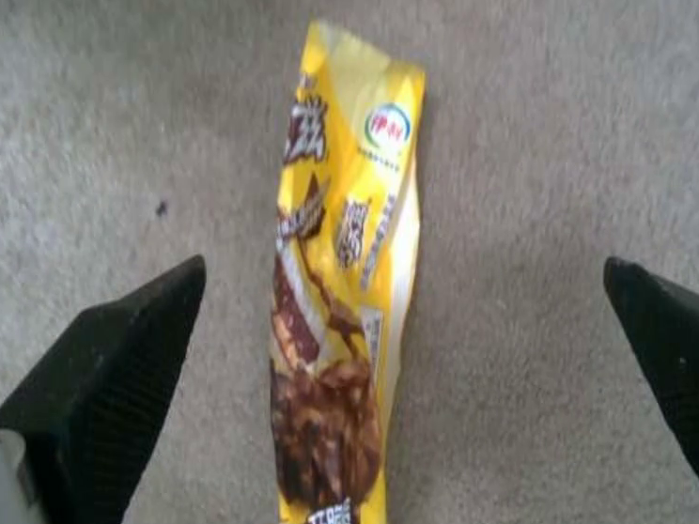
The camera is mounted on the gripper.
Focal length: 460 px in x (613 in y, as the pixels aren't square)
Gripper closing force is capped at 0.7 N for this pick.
What's the 3D distance the yellow snack wrapper at (340, 279) to the spot at pixel (182, 435)?
0.101 m

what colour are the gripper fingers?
The gripper fingers are black.

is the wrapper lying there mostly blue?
no, mostly yellow and brown

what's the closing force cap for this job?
The closing force is capped at 0.7 N.

Is the spot at pixel (534, 60) more in the foreground than the spot at pixel (317, 372)?
No

What distance is the yellow snack wrapper at (340, 279) from the camera at?
0.207 m

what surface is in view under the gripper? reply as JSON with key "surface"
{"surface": "rough grey ground"}

How far is the spot at pixel (611, 90) from me, looking through this camera?
0.239 m

